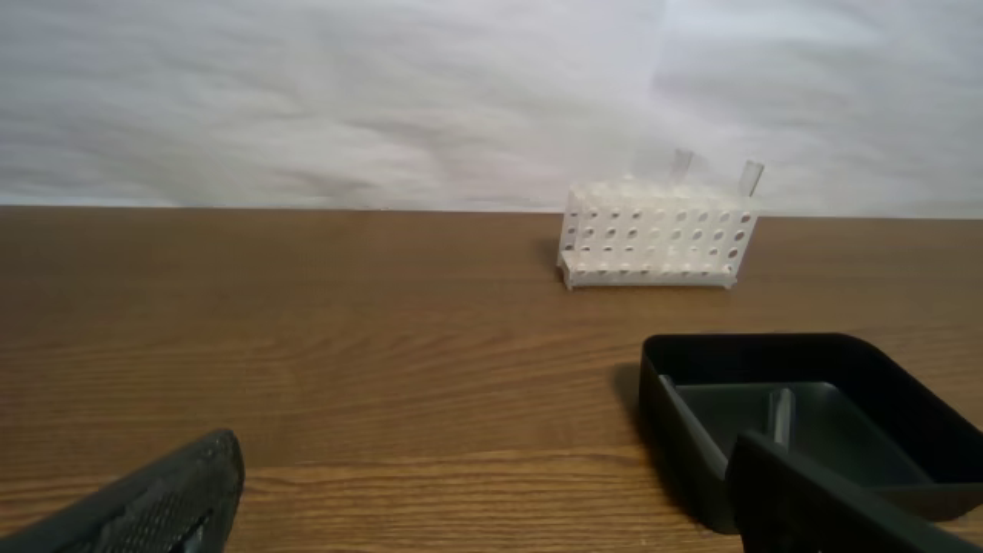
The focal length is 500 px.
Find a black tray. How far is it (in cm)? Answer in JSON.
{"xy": [862, 420], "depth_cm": 35.7}
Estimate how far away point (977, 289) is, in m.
0.550
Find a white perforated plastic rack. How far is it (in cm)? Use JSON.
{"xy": [653, 235], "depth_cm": 47.8}
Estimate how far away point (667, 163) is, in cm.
64.1
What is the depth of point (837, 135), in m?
0.648
